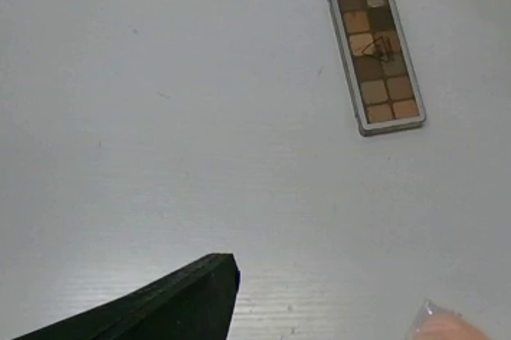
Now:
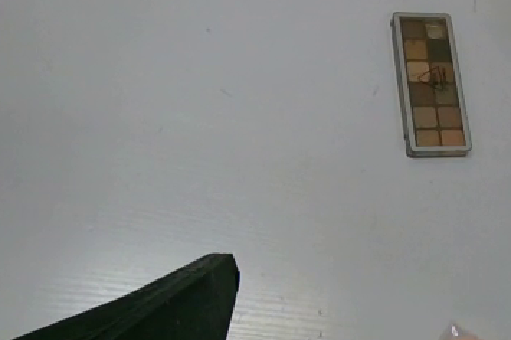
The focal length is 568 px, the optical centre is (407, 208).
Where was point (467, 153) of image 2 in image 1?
[422, 124]
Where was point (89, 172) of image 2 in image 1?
[33, 198]
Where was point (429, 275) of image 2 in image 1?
[398, 255]
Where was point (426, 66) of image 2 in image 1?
[370, 38]
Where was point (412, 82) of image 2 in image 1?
[356, 57]
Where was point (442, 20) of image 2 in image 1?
out of view
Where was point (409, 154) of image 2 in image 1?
[362, 133]
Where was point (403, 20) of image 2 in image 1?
out of view
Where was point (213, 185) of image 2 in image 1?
[163, 193]
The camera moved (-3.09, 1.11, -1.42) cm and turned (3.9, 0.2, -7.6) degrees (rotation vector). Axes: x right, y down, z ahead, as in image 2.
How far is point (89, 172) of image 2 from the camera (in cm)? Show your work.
Match in image 1: (33, 198)
Lens distortion: too large to triangulate
Estimated depth ≈ 39.5 cm
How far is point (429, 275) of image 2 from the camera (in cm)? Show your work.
Match in image 1: (398, 255)
Lens distortion: small
Corrected for the turn = (398, 255) rotated by (-3.9, -0.2, 7.6) degrees = (387, 292)
Disparity in x = 387 - 429 = -42 px
Pixels from centre = 387 - 407 = -20 px
Depth = (focal length × move right - pixels from centre × move ahead) / disparity = (568 × (-3.09) - (-20) × (-1.42)) / (-42) = (-1755.12 - 28.4) / (-42) = -1783.52 / (-42) = 42.5 cm
